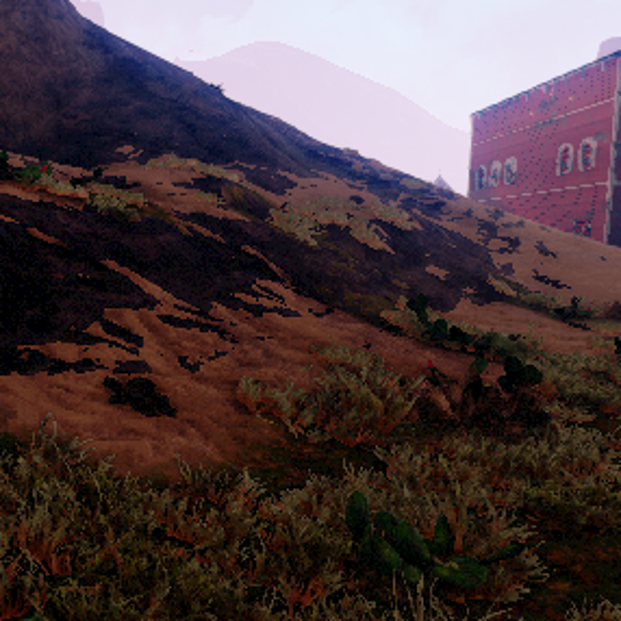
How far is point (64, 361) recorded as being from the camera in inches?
166

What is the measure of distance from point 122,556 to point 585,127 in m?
39.8

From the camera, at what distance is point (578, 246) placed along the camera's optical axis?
21.4m

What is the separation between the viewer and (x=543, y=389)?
20.6 feet

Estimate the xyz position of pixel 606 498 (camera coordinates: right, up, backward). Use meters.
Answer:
(1.51, -0.98, -3.78)

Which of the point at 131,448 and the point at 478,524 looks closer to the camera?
the point at 478,524

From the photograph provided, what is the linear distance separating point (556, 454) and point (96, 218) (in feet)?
15.1

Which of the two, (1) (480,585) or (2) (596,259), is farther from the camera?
(2) (596,259)

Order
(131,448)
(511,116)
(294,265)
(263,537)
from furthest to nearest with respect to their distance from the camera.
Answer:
(511,116), (294,265), (131,448), (263,537)

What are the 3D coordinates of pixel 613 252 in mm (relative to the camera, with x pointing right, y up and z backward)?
(8682, 1650, -21501)

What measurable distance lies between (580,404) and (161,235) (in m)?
4.36

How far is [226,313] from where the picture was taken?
641cm

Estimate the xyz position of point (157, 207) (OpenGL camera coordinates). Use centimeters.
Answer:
(-188, 123, -821)

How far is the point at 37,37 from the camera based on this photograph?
16563mm

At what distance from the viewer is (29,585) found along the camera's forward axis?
2.02m

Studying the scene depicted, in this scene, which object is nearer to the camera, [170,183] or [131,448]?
[131,448]

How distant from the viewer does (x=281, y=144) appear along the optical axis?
70.7 ft

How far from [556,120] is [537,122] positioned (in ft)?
6.87

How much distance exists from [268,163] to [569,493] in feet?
52.0

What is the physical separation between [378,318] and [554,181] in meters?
34.7

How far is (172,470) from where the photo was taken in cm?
328

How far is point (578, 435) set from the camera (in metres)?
4.36

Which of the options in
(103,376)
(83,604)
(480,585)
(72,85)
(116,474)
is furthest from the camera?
(72,85)
